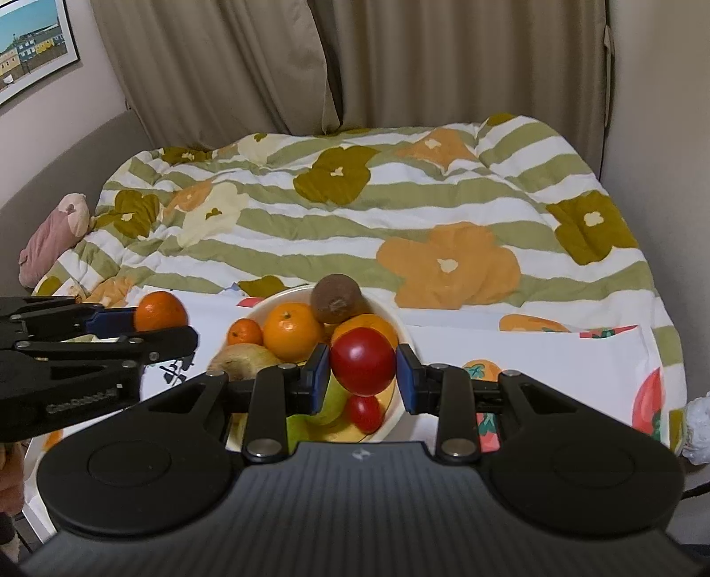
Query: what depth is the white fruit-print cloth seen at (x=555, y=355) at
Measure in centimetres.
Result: The camera is 27.4 cm from the white fruit-print cloth seen at (x=555, y=355).
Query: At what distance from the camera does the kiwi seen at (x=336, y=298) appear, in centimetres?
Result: The camera is 28.5 cm from the kiwi seen at (x=336, y=298).
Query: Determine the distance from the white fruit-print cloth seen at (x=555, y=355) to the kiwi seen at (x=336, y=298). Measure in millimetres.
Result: approx 219 mm
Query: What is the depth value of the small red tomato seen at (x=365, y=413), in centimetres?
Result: Looks like 24.7 cm.
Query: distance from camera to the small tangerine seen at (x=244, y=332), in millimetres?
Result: 301 mm.
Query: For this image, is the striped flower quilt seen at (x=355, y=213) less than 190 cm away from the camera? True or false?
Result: True.
